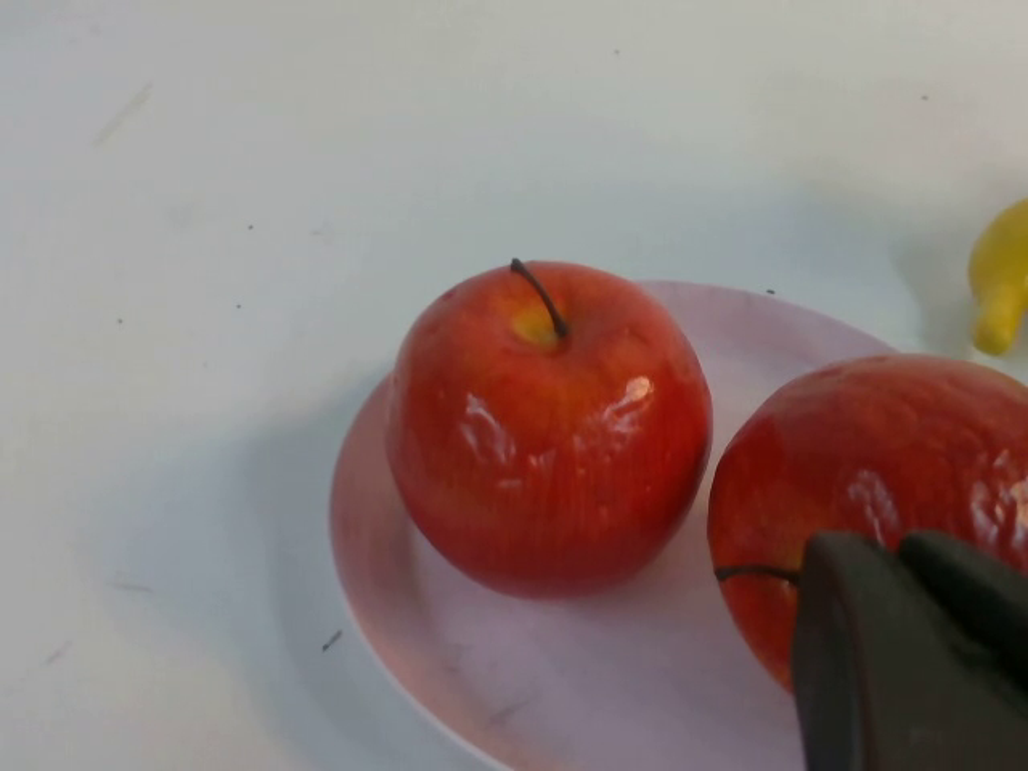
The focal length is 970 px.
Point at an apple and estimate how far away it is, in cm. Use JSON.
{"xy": [548, 413], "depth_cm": 20.7}
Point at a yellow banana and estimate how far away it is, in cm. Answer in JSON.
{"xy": [998, 269], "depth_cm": 32.8}
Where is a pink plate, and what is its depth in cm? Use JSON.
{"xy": [640, 678], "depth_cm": 23.3}
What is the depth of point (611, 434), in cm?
20.9
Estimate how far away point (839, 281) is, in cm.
35.7
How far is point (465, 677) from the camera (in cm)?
23.2
